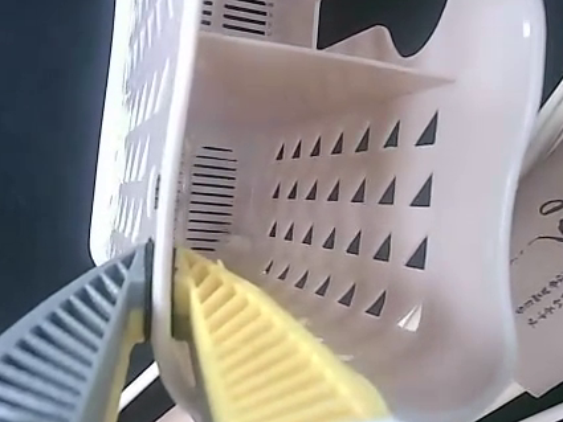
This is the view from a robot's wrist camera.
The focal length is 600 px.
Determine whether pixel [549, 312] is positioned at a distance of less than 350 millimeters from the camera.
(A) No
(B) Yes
B

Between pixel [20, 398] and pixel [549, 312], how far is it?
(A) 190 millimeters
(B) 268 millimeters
A

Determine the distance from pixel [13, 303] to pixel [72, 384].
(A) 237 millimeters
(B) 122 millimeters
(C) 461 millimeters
A

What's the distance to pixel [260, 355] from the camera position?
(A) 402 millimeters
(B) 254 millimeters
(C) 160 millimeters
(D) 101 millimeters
D

